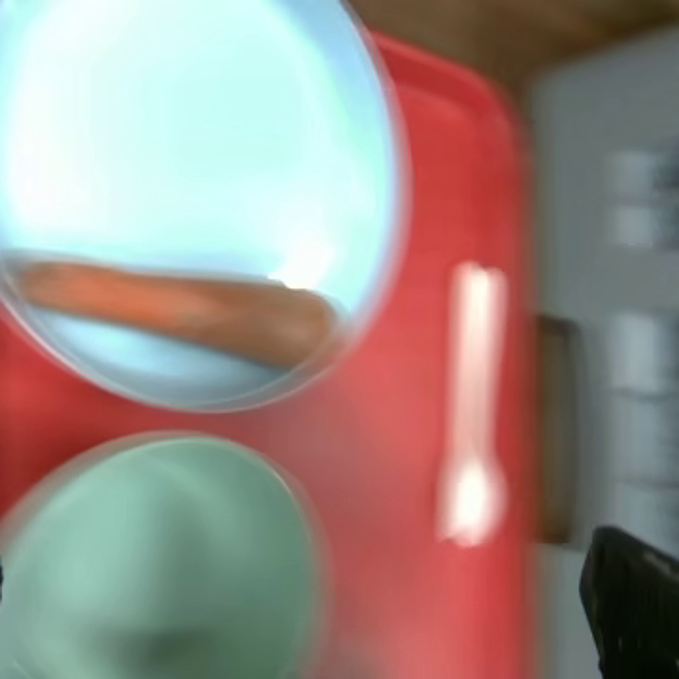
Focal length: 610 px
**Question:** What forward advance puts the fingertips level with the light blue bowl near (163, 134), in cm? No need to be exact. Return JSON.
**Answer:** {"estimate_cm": 18}

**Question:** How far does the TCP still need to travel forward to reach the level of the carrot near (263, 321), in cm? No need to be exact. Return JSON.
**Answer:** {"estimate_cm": 14}

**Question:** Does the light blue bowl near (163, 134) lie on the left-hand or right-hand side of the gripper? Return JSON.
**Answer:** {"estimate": "left"}

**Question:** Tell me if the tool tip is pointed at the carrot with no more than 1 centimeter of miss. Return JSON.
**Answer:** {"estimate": false}

